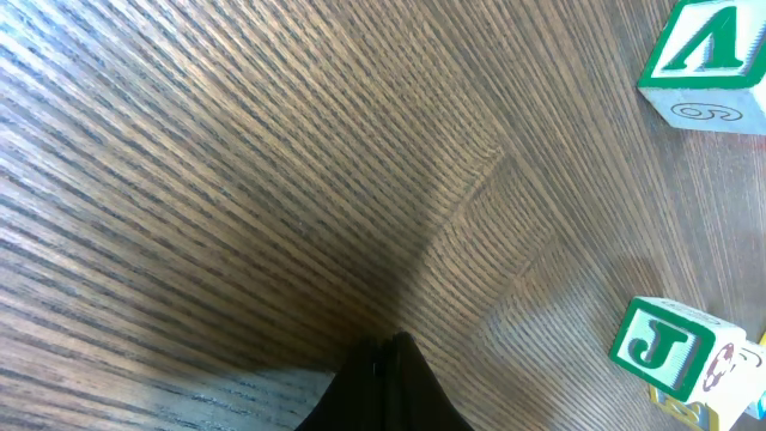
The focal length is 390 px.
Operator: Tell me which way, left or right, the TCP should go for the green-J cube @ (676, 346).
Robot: Right
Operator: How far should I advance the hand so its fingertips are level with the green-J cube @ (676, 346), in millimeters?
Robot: Roughly 37 millimeters
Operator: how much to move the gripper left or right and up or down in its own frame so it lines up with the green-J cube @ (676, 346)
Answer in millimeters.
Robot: 109 millimeters to the right; 34 millimeters down
